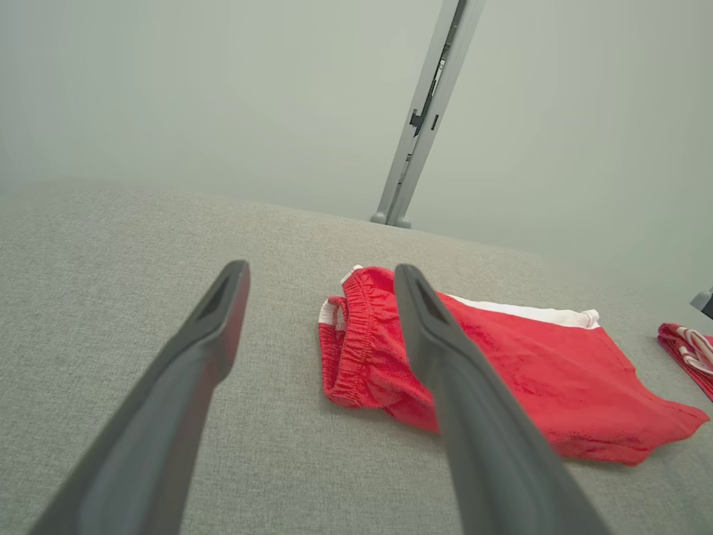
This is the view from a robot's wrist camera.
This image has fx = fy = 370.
The spot at pixel (131, 309) is how far from the camera? Roughly is fine. Answer: ~0.27m
What depth does the camera see the spot at pixel (41, 503) at? Roughly is fine. Answer: ~0.17m
Say whether the spot at pixel (211, 462) is located less than 0.3m from the camera that shot this. Answer: yes
Calculate the distance from the spot at pixel (41, 503) to the spot at pixel (636, 209). Roughly is fine. Answer: ~1.28m
